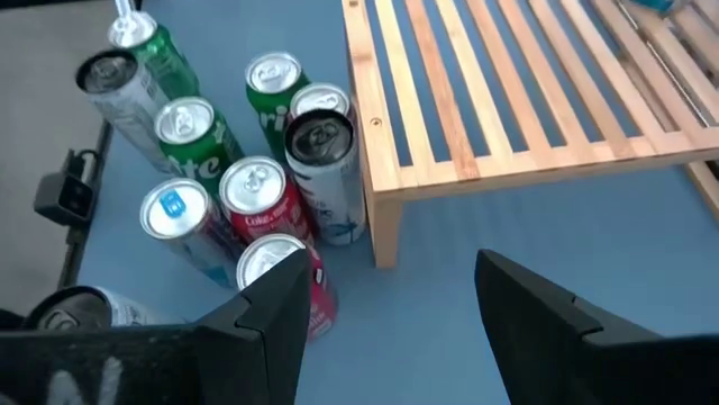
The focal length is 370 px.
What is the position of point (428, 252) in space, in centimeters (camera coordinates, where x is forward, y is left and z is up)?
(38.7, -6.9, -5.1)

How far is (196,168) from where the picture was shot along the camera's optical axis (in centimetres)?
33.9

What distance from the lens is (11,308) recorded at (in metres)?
0.376

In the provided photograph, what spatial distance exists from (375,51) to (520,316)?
275mm

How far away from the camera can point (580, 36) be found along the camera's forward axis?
0.978 ft

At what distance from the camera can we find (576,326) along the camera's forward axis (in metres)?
0.062

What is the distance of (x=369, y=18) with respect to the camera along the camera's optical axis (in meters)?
0.330

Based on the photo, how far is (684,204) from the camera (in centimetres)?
40.4

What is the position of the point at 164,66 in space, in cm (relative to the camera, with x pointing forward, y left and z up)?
(40.3, 22.3, 15.4)

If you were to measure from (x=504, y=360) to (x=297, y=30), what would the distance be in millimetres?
575

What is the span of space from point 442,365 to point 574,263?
0.581ft

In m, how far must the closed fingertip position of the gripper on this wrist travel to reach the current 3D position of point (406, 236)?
0.290

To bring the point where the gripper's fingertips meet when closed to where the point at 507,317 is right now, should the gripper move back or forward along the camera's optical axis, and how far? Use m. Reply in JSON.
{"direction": "back", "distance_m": 0.026}

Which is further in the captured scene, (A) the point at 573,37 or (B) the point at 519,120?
(A) the point at 573,37

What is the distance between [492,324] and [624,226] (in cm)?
39.5

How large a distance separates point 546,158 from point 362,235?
209mm

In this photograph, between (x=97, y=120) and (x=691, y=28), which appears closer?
(x=691, y=28)

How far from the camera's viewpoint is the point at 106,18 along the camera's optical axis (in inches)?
23.47

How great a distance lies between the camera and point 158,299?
0.371m

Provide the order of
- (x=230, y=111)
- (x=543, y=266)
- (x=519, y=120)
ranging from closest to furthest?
(x=519, y=120)
(x=543, y=266)
(x=230, y=111)

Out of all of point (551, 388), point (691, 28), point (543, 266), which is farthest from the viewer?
point (543, 266)

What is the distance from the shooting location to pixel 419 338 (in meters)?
0.345

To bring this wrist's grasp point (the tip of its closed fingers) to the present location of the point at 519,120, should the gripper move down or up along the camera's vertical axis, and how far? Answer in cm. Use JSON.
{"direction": "up", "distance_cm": 7.8}

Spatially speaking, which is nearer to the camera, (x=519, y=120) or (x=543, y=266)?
(x=519, y=120)

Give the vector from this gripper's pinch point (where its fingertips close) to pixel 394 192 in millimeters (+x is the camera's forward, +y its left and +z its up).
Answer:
(132, -10, 26)

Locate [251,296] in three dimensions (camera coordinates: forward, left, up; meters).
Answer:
(0.073, 0.023, -0.018)

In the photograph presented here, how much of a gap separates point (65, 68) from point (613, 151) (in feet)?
2.336
